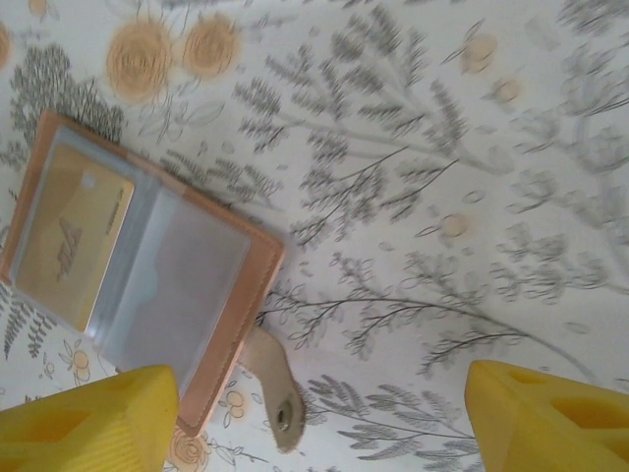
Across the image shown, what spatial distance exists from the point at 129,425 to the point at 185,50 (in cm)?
17.3

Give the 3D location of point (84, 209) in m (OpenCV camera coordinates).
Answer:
(-0.119, -0.013, 0.194)

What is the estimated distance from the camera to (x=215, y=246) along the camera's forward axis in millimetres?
185

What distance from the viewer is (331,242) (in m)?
0.17

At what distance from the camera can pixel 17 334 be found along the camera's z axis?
0.751 feet

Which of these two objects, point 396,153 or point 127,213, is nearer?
point 396,153

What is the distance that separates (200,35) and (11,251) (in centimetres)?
16.4

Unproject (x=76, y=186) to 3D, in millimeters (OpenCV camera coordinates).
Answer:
(-124, -25, 195)

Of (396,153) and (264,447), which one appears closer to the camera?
(396,153)

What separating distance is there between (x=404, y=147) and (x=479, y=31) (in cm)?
5.2

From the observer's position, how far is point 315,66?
16.7 centimetres

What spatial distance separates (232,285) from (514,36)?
0.16 metres

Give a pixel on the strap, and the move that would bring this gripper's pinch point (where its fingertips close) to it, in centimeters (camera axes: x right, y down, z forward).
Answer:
(276, 384), offset (-1.8, 2.5, 6.1)

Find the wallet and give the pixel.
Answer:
(231, 315)

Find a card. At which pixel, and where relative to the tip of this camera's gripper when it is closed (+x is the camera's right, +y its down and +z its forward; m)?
(74, 237), offset (-0.127, -0.035, 0.104)

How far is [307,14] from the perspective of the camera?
16.8cm

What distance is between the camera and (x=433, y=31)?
153 millimetres

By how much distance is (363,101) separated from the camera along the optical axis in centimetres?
16.2

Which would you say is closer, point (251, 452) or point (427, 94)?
point (427, 94)

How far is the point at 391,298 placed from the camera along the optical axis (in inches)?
6.41
